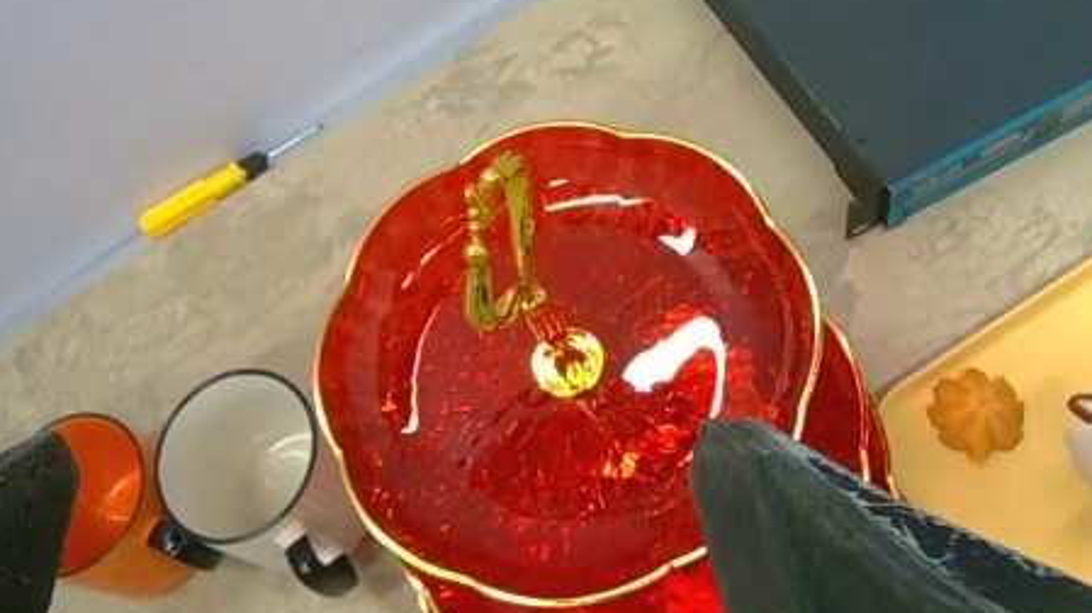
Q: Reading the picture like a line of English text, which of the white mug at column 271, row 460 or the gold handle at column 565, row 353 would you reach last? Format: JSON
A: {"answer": "the gold handle"}
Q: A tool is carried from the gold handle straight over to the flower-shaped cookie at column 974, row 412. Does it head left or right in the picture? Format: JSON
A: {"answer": "right"}
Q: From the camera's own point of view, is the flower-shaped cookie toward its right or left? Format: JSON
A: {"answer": "right"}
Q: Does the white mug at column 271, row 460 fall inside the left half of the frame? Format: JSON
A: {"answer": "yes"}
